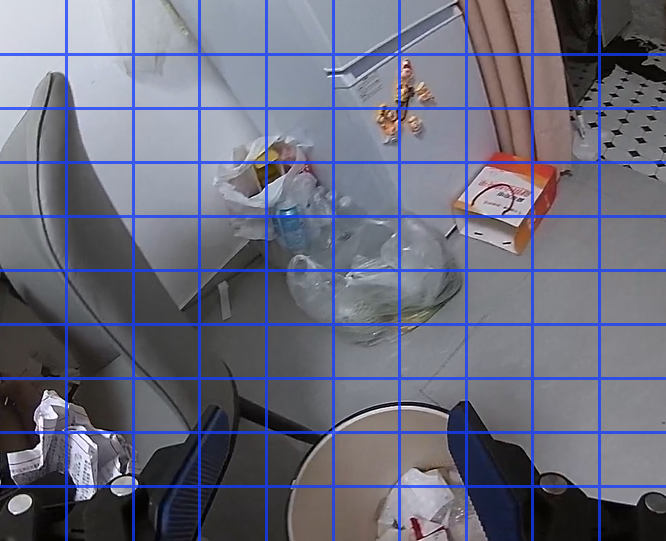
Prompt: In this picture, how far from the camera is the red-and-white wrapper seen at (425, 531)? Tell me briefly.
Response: Approximately 18.0 inches.

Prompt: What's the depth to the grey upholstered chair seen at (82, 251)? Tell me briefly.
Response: Its depth is about 12.5 inches.

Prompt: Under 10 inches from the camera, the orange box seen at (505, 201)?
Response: No

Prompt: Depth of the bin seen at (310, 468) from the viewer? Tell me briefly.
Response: Depth: 15.8 inches.

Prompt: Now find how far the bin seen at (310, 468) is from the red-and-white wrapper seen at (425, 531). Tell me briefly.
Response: My estimate is 8.8 inches.

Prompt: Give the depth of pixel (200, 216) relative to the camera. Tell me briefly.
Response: About 47.4 inches.

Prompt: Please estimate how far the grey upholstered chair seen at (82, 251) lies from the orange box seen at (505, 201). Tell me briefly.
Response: About 36.6 inches, straight-line.

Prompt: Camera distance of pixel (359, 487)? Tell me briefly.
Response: The camera is 18.7 inches from pixel (359, 487).

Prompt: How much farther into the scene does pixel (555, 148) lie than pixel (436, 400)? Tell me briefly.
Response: 5.2 inches behind.

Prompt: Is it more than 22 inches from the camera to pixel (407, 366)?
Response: Yes

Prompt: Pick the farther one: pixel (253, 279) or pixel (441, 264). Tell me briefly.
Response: Farther: pixel (253, 279)

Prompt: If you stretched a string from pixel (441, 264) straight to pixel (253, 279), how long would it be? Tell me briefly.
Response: The distance is about 28.8 inches.

